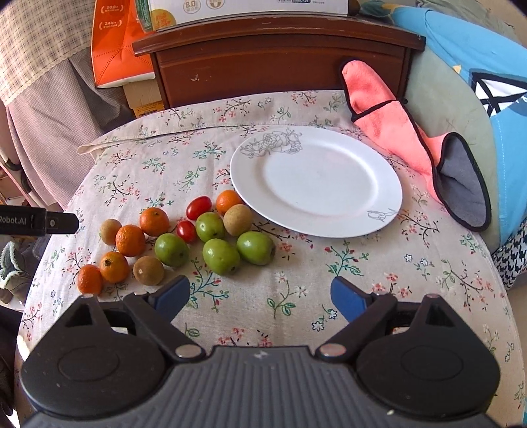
[request] Could you work out how the white plate at pixel 317,181 must move to reach the green fruit at pixel 257,249, in terms of the camera's left/right, up/down and forward/back? Report lengths in millimeters.
[reply] Left: 68 mm, then down: 68 mm, then back: 73 mm
[request] With the gripper fingers opening to 18 mm, is the green fruit at pixel 257,249 narrow enough to fit between them? True or false?
[reply] False
